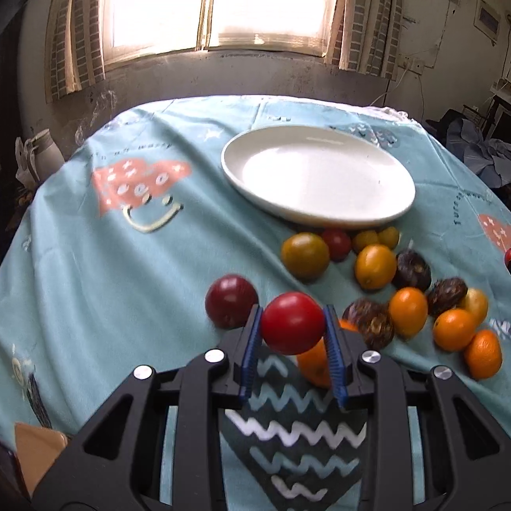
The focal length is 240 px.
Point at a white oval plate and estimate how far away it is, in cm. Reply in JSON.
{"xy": [319, 177], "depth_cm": 31.5}
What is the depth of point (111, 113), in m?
0.694
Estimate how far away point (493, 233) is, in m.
0.286
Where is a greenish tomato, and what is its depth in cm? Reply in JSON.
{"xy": [304, 256], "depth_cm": 19.4}
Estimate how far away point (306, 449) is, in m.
0.116
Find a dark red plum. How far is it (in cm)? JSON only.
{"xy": [231, 301], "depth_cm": 15.6}
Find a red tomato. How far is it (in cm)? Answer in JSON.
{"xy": [292, 324], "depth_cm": 10.0}
